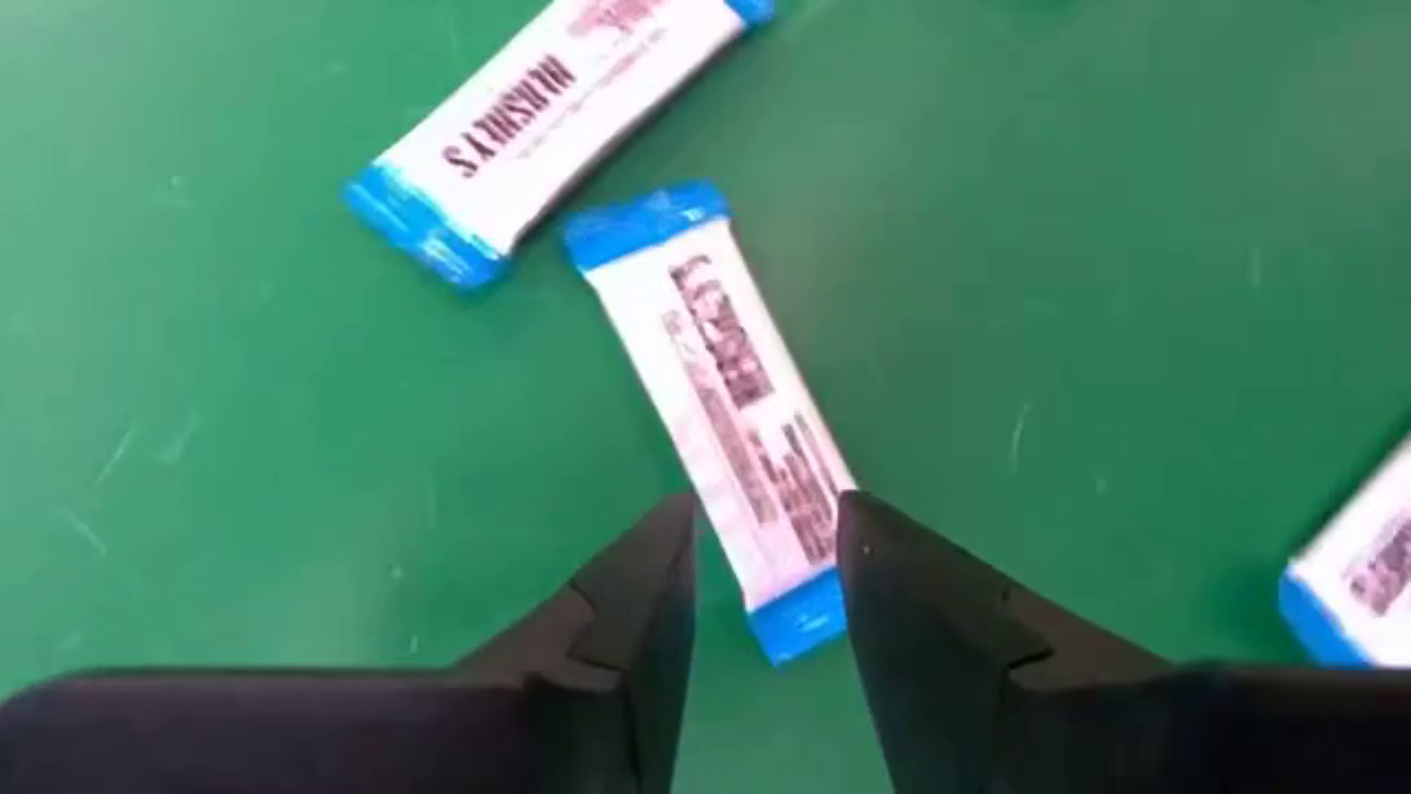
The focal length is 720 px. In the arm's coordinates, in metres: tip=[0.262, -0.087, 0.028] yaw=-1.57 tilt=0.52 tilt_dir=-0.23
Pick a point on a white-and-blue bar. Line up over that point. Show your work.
White-and-blue bar: pixel (717, 409)
Where the gripper would land: (747, 525)
Gap right in the picture ≈ -0.006 m
Gap up in the picture ≈ 0.022 m
Picture right, in the arm's axes = (cos(yaw), sin(yaw)) = (cos(-1.57), sin(-1.57)) = (0.001, -1.000)
Picture up, in the arm's axes = (-sin(yaw), cos(yaw)) = (1.000, 0.001)
Move = gap right × picture right + gap up × picture up = -0.006 × (0.001, -1.000) + 0.022 × (1.000, 0.001) = (0.022, 0.006) m
Target = tip + move = (0.262, -0.087) + (0.022, 0.006) = (0.284, -0.081) m
Length of the move = √(0.022² + 0.006²) = 0.023 m
Lined up before moving (within 0.02 m)? 0.023 ≥ 0.02, so no
